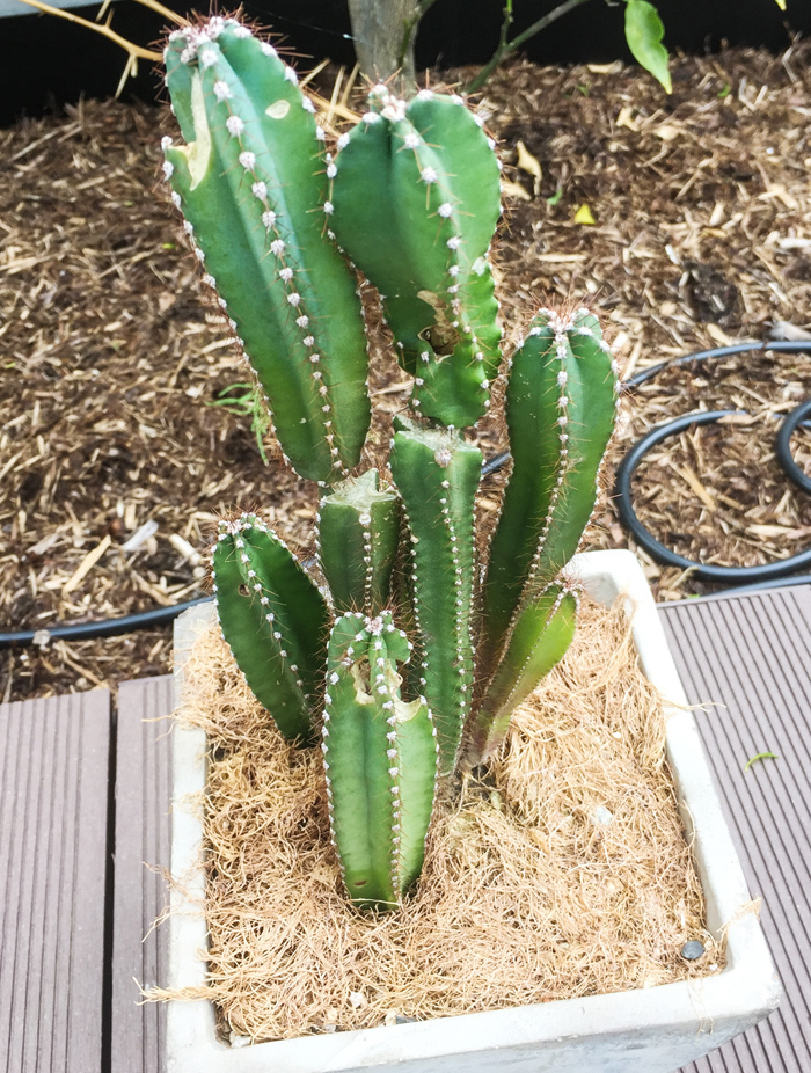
- For the green cactus segment seen at (271, 236), is its width over 4 centimetres?
- yep
- how long the green cactus segment seen at (271, 236) in real life
- 25.0 centimetres
- In this picture, how far from the camera is the green cactus segment seen at (271, 236)?
- 74.6 centimetres
